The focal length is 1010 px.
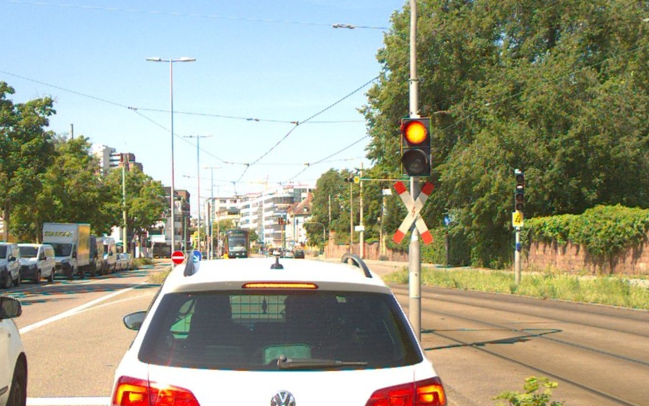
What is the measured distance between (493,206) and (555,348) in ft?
130

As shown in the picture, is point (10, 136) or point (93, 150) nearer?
point (10, 136)

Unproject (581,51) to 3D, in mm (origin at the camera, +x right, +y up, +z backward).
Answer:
(13447, 7562, -54559)

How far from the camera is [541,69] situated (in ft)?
171

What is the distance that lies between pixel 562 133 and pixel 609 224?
1386cm

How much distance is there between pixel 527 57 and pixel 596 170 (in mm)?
6997

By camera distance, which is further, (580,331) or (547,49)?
(547,49)

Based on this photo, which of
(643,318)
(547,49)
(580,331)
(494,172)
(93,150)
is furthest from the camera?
(93,150)

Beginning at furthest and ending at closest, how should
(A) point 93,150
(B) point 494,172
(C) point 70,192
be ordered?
(A) point 93,150 → (C) point 70,192 → (B) point 494,172

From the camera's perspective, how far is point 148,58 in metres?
48.6

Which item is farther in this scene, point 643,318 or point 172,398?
point 643,318

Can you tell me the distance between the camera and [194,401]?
442 cm

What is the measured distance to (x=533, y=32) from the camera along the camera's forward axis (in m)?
54.6

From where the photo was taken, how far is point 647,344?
14.1 metres

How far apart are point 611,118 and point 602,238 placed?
11.9 m

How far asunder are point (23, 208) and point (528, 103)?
31058 millimetres

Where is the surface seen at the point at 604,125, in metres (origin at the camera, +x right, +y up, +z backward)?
(13.68, 3.62, -50.91)

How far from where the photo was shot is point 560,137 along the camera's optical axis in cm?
5132

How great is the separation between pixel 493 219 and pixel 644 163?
9024mm

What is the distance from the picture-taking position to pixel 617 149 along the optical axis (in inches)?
1988

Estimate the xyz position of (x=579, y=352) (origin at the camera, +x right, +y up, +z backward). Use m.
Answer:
(3.27, -1.83, -13.21)

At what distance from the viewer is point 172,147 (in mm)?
48633

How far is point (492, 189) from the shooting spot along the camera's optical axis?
5210 cm
